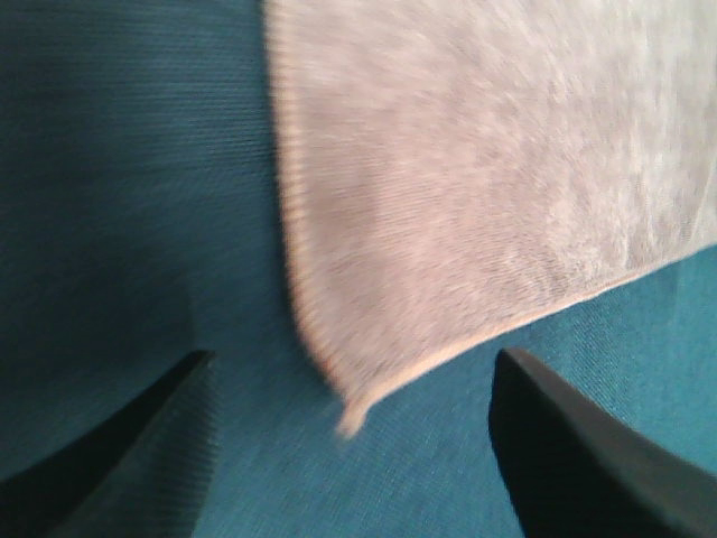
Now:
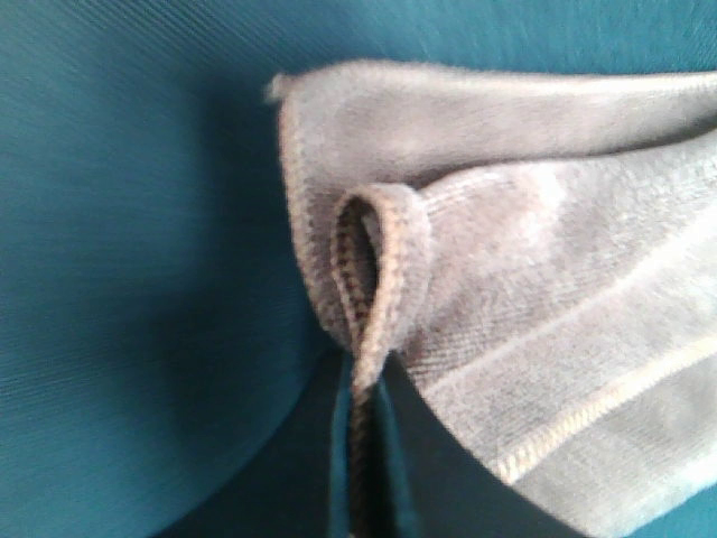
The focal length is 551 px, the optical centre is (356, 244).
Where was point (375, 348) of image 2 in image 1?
moved
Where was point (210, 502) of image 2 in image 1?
on the gripper
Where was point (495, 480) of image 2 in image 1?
on the gripper
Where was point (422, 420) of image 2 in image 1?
on the gripper
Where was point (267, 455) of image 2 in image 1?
on the gripper
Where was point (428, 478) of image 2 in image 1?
on the gripper
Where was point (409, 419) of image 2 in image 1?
on the gripper
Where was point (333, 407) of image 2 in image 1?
on the gripper
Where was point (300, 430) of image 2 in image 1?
on the gripper
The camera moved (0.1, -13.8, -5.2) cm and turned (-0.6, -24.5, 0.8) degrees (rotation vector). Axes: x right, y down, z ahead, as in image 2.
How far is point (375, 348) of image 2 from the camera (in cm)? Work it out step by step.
In image 1: it moved, so can't triangulate
Depth ~ 10.9 cm
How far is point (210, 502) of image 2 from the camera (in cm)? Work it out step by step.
In image 1: it moves with the camera, so can't triangulate
Depth ~ 6.6 cm
